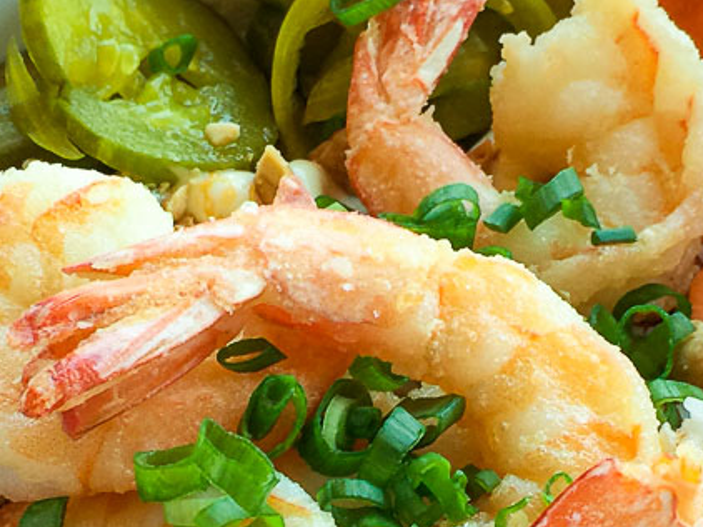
Input: From where the camera sits, does pixel column 628, row 155 lie nearer than the tempura shrimp at column 347, row 311? Answer yes or no.
Output: no
Input: Looking at this photo, what's the depth of pixel column 142, row 266? Give it in centimeters. Use a full sentence.
Output: In camera coordinates, pixel column 142, row 266 has a depth of 25.5 centimeters.
Input: What's the depth of pixel column 472, row 212 in this frame? Give it in centimeters. Use a full sentence.
Output: Pixel column 472, row 212 appears at a camera distance of 28.9 centimeters.
Input: Camera distance of pixel column 257, row 87? Give it in centimeters. Use a full sentence.
Output: By my estimate, pixel column 257, row 87 is 32.1 centimeters from the camera.
